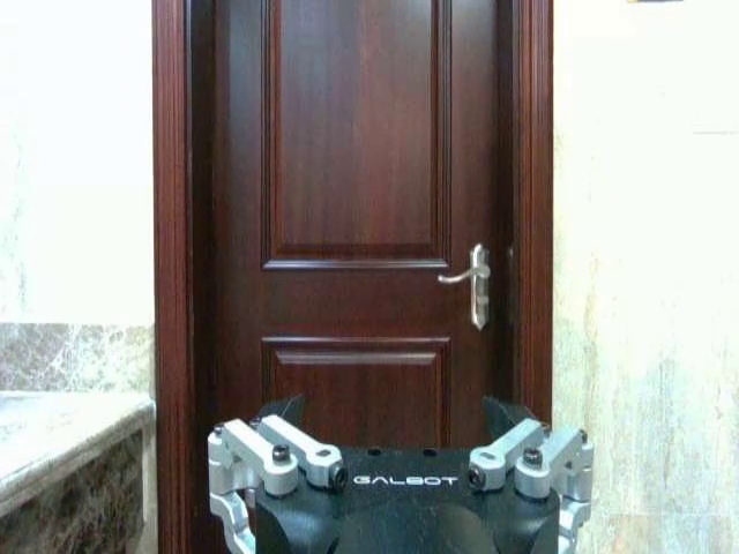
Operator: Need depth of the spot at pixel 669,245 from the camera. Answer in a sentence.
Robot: Measured from the camera, the spot at pixel 669,245 is 778 mm away.
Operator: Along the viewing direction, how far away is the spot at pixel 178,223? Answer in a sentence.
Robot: The distance between the lens and the spot at pixel 178,223 is 777 mm.
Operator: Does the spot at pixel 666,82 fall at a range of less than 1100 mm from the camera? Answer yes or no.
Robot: Yes
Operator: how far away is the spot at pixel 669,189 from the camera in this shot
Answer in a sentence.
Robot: The estimated depth of the spot at pixel 669,189 from the camera is 778 mm.
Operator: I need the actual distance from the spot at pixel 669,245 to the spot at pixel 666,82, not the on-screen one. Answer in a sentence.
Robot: The estimated distance from the spot at pixel 666,82 to the spot at pixel 669,245 is 256 mm.
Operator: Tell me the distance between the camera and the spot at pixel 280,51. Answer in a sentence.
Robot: The range from the camera to the spot at pixel 280,51 is 888 mm.
